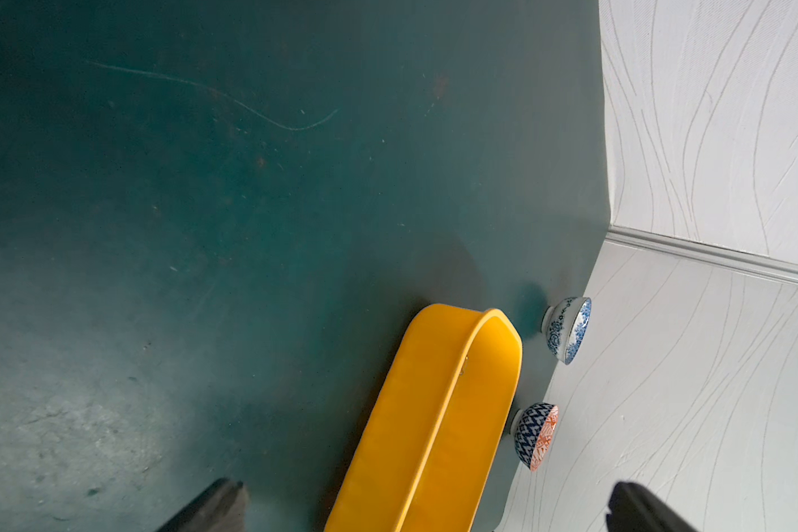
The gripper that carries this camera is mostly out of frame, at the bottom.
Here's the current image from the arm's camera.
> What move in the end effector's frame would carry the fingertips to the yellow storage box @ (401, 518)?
0.7 in left, 5.6 in down, 3.7 in forward.
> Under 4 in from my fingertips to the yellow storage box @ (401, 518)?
No.
